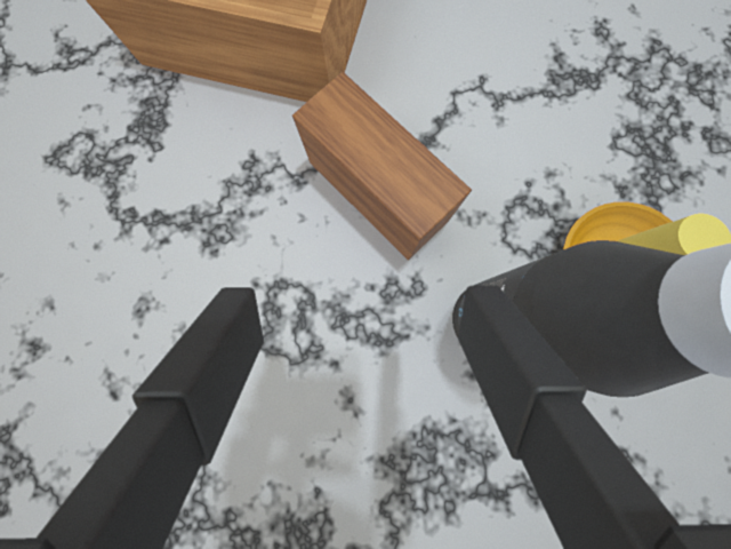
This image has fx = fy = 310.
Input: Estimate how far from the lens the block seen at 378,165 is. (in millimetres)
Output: 172
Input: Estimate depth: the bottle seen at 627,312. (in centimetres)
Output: 8.0
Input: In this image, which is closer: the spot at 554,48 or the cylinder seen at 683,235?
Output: cylinder seen at 683,235
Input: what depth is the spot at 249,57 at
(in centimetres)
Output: 21.1
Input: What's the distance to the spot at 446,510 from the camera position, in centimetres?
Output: 19.3
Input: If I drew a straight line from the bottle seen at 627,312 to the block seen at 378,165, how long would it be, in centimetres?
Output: 13.1
